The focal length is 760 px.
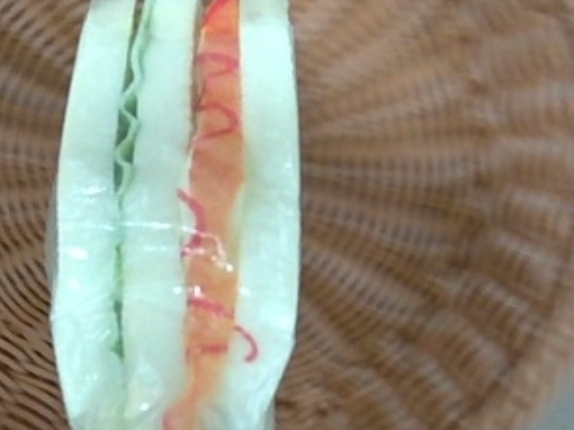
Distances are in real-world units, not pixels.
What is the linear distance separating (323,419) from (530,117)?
140 mm

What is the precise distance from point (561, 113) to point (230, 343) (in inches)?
6.33

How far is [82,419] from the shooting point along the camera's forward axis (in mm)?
130

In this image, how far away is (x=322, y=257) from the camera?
11.57 inches

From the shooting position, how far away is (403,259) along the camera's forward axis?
0.296 meters

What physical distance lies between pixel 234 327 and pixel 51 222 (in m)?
0.051

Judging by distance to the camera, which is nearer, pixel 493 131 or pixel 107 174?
pixel 107 174

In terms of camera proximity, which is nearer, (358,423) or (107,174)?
(107,174)

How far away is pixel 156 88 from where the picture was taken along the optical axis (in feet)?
0.504

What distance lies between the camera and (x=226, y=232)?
0.464 feet

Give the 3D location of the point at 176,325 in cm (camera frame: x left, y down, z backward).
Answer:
(2.0, 2.0, -13.4)

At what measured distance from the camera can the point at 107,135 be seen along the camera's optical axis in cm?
14.8

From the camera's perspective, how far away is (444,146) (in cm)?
28.3

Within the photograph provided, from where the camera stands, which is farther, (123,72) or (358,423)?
(358,423)

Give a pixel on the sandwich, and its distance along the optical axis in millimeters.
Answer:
(179,259), 138 millimeters

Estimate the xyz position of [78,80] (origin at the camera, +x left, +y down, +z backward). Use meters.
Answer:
(0.044, -0.028, -0.155)

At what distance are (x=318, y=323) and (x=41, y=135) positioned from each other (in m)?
0.131

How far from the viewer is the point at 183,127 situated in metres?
0.149
